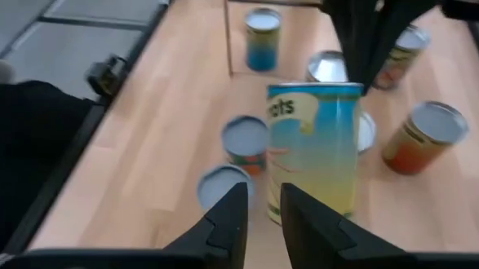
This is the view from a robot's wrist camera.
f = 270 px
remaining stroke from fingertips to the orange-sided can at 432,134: 22.5 centimeters.
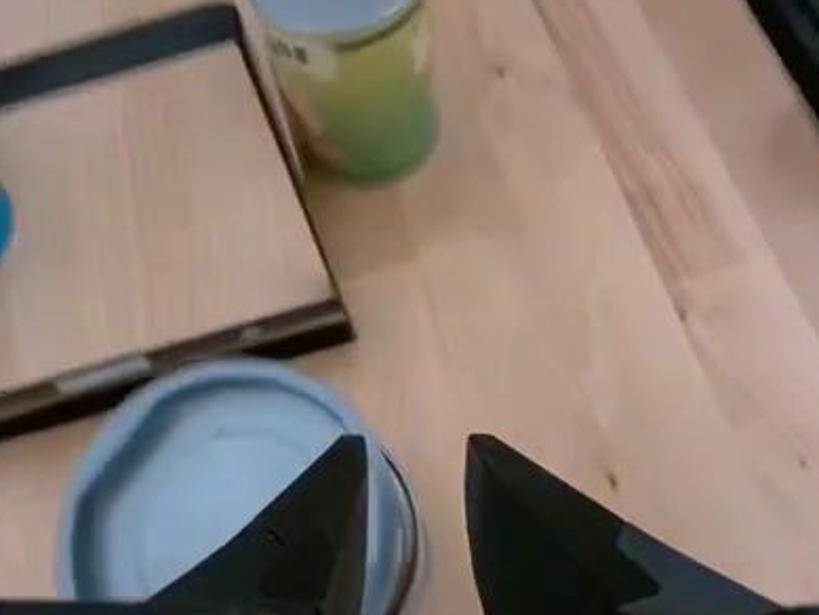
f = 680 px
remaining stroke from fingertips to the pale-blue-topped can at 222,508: 1.8 centimeters.
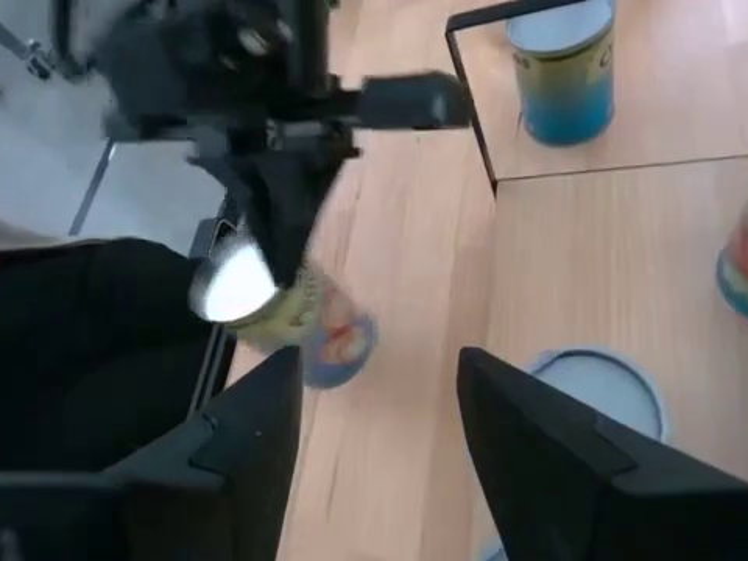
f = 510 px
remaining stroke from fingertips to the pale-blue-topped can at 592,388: 10.6 centimeters.
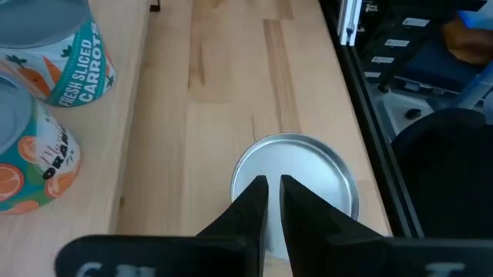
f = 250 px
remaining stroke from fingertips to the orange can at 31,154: 1.8 centimeters.
